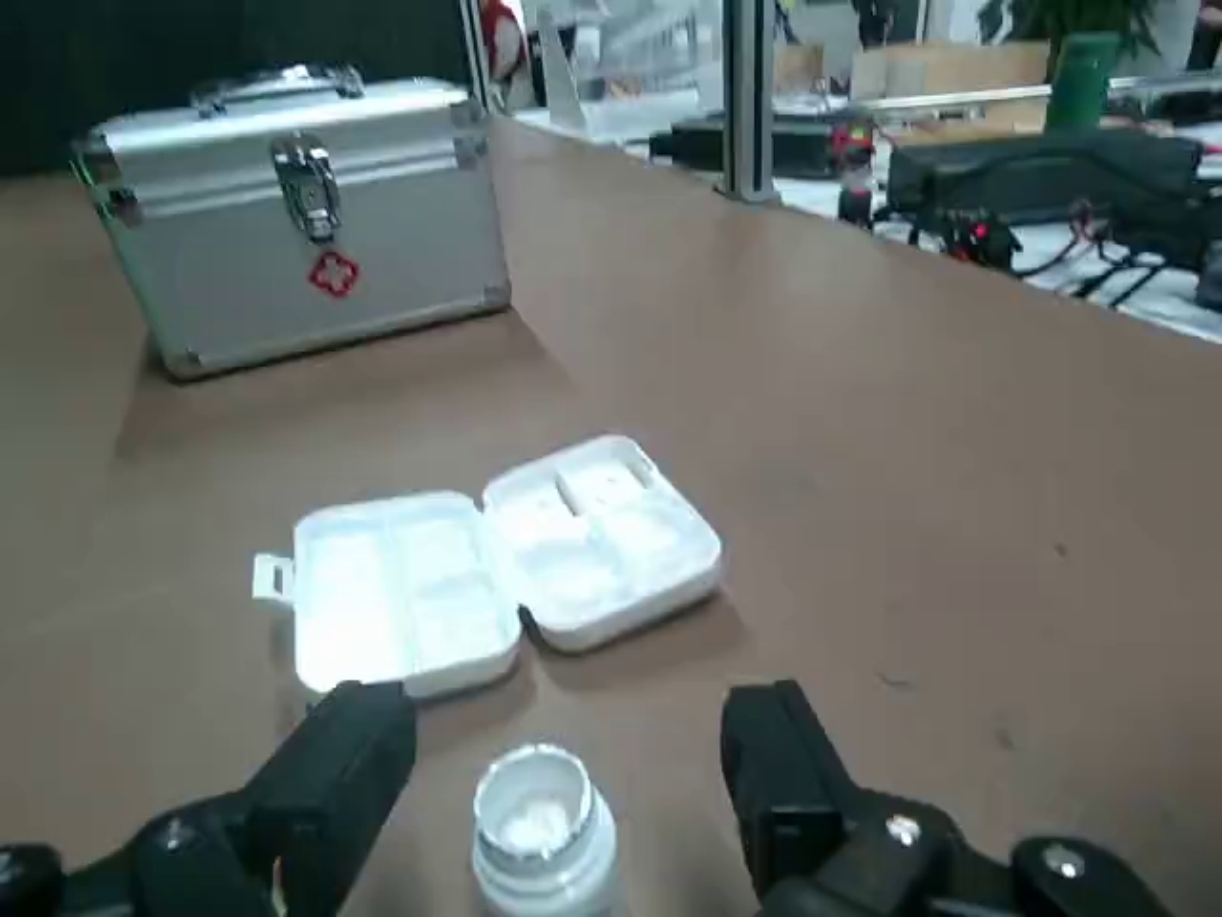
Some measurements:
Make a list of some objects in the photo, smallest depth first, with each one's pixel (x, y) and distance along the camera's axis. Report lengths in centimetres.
- white plastic bottle: [545, 845]; 15.8 cm
- white pill box: [424, 591]; 28.3 cm
- cardboard box: [930, 67]; 118.2 cm
- cardboard box: [797, 69]; 154.7 cm

